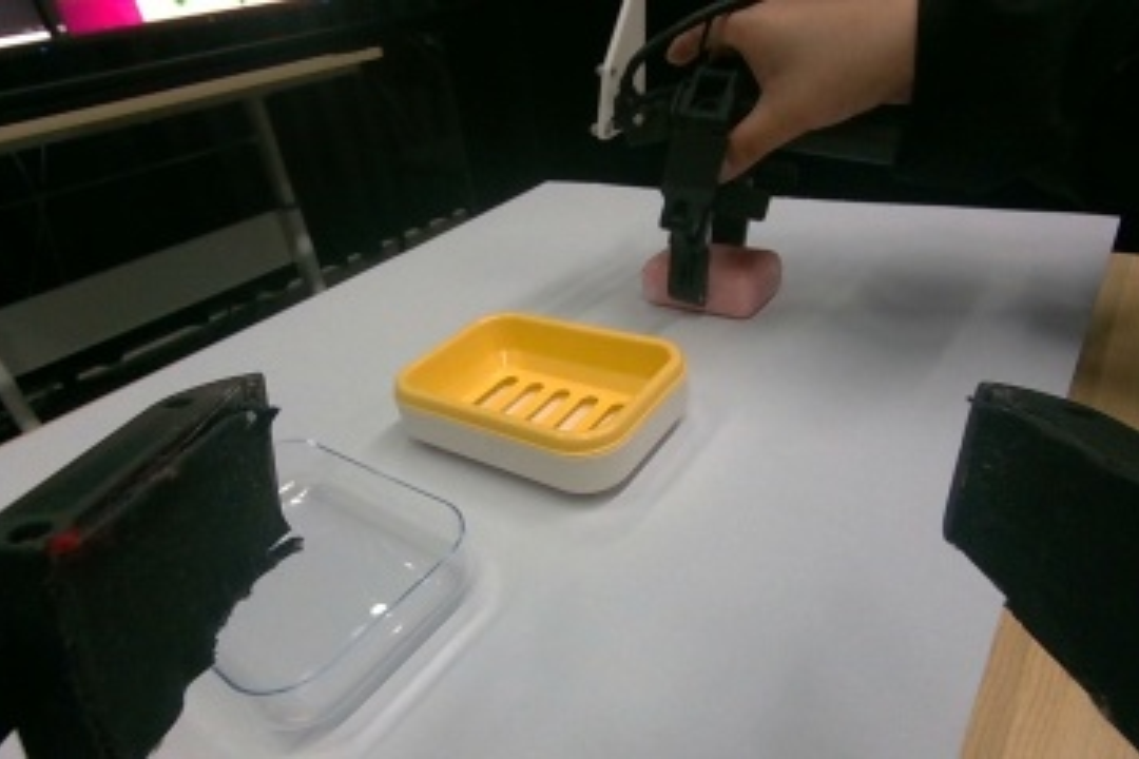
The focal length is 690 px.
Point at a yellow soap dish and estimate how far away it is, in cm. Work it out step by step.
Pixel: (548, 396)
Edges: (401, 375), (671, 425)
Apparent size = sqrt((671 - 401)^2 + (425 - 375)^2) = 275 px
Actual size ≈ 13.7 cm
Distance = focal length * actual size / apparent size = 690 * 13.7 / 275 = 34.4 cm
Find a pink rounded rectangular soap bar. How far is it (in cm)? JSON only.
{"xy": [745, 267], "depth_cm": 41.9}
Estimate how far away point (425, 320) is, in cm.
48.7
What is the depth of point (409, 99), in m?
2.132
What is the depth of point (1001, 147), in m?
0.315
